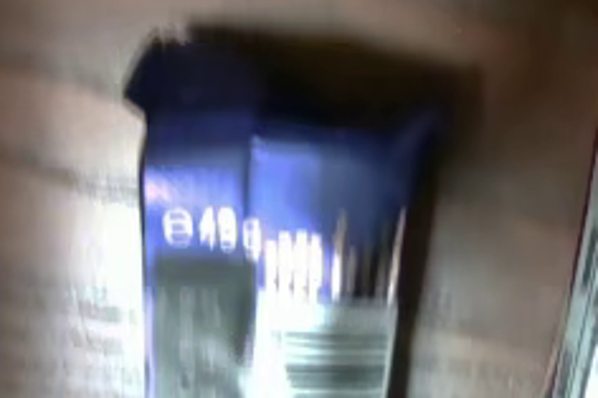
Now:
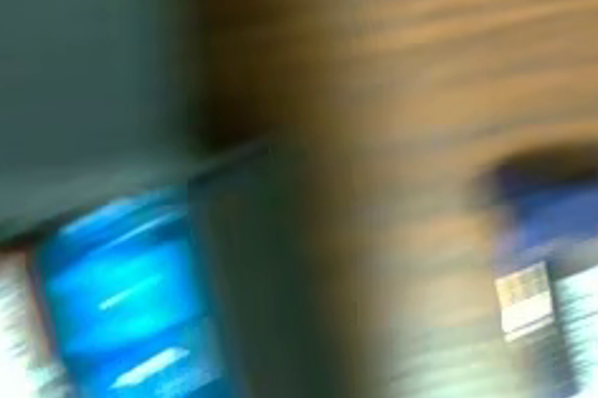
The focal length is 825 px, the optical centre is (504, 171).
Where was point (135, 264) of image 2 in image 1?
out of view
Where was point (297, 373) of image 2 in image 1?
out of view
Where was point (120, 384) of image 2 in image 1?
out of view
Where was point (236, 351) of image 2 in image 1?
out of view
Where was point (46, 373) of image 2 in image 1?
out of view
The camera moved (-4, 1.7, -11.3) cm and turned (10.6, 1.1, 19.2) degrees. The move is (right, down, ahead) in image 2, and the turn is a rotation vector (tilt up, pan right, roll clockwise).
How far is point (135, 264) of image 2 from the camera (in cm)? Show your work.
Match in image 1: out of view, so can't triangulate
Estimated depth ≈ 17.4 cm
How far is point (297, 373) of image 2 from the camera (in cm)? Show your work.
Match in image 1: out of view, so can't triangulate
Estimated depth ≈ 22.2 cm
